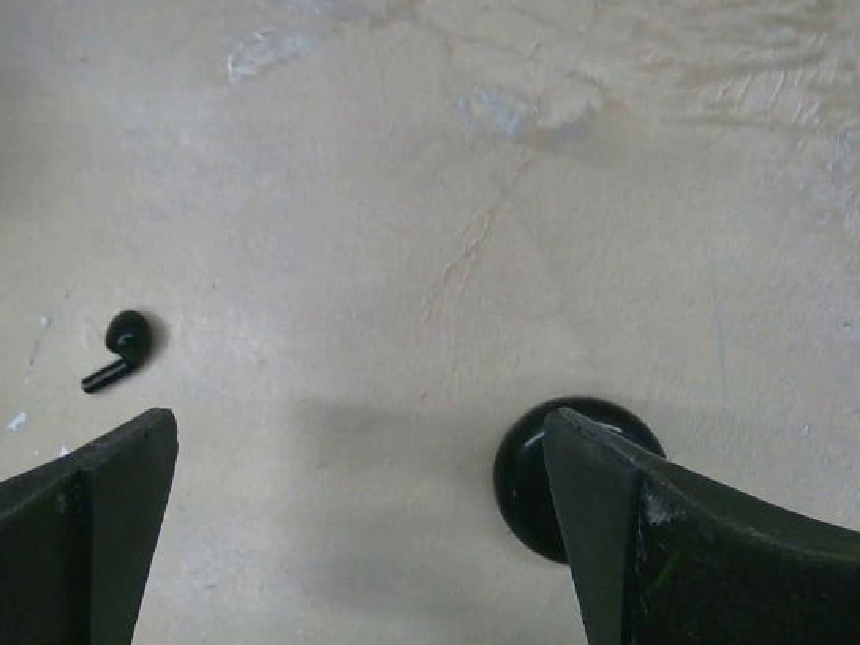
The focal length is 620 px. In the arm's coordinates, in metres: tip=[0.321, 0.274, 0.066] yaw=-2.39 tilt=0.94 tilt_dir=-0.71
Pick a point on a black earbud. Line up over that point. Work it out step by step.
Black earbud: at (127, 337)
Going straight down, the gripper lands at: (385, 413)
Error right in the picture: about -0.082 m
Error up in the picture: about 0.026 m
Picture right, in the arm's axes = (cos(yaw), sin(yaw)) = (cos(-2.39), sin(-2.39)) = (-0.731, -0.683)
Picture up, in the arm's axes = (-sin(yaw), cos(yaw)) = (0.683, -0.731)
Move = error right * picture right + error up * picture up = -0.082 * (-0.731, -0.683) + 0.026 * (0.683, -0.731) = (0.078, 0.037) m
Goal = tip + move = (0.321, 0.274) + (0.078, 0.037) = (0.399, 0.311) m
Length of the move = sqrt(0.078^2 + 0.037^2) = 0.086 m
Lined up before the move (within 0.02 m)? 0.086 >= 0.02, so no
